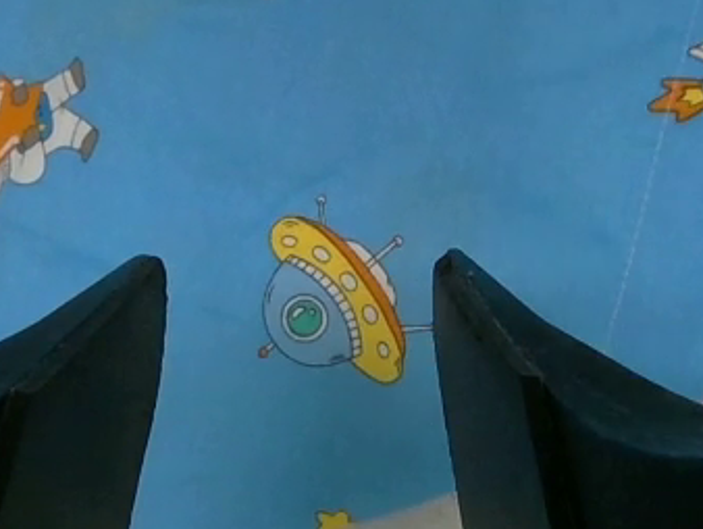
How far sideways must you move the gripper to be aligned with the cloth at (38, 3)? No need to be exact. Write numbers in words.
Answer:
Left ten centimetres
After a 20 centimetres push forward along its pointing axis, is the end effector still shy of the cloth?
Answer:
No
